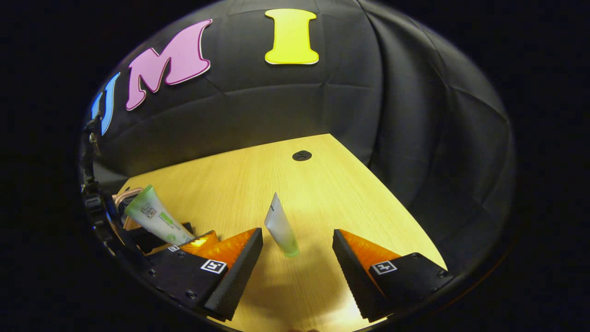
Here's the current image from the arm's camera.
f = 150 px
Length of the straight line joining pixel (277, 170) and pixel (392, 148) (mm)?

The distance separating pixel (277, 170) and pixel (392, 148) is roughly 474 mm.

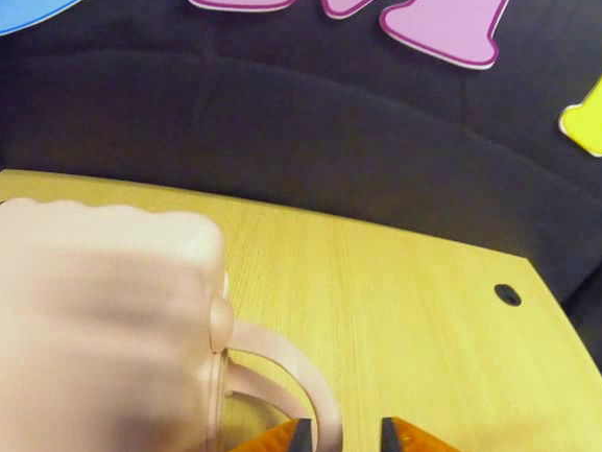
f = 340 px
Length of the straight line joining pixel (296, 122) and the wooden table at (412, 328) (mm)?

The distance separating pixel (296, 122) and the wooden table at (412, 328) is roughly 353 mm.

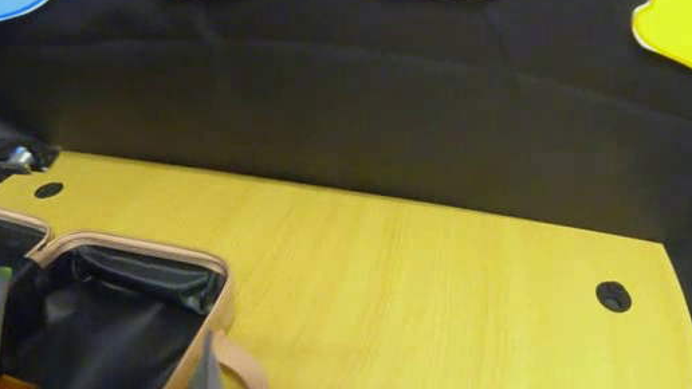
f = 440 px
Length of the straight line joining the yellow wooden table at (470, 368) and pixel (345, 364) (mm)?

The distance separating the yellow wooden table at (470, 368) and pixel (345, 364) is roughly 122 mm.

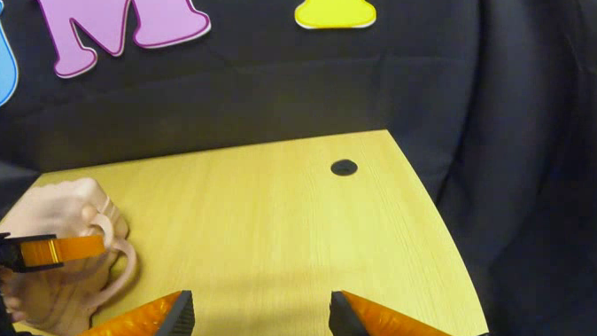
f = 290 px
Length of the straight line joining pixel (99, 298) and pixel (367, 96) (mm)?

The distance separating pixel (99, 298) and pixel (367, 96) is roughly 667 mm.

